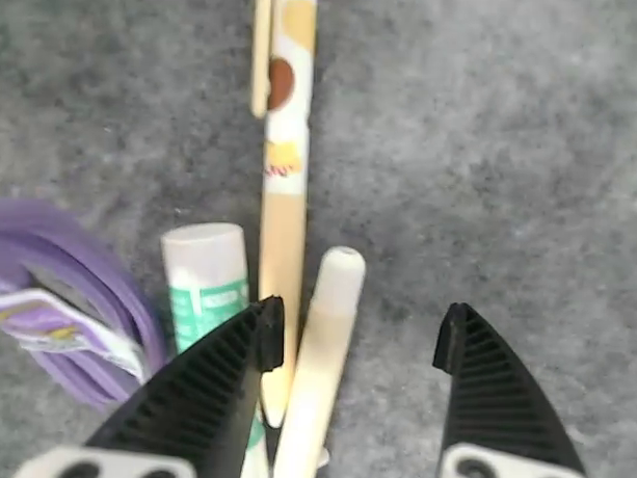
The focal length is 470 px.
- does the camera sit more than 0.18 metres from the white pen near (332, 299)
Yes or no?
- no
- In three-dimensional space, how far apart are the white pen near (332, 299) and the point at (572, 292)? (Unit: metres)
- 0.067 metres
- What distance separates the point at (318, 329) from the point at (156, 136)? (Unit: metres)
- 0.069 metres
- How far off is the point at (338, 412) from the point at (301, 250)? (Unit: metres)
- 0.051 metres
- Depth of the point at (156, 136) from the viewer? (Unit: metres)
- 0.130 metres
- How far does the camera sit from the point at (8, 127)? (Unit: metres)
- 0.132 metres
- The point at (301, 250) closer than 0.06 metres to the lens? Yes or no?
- no
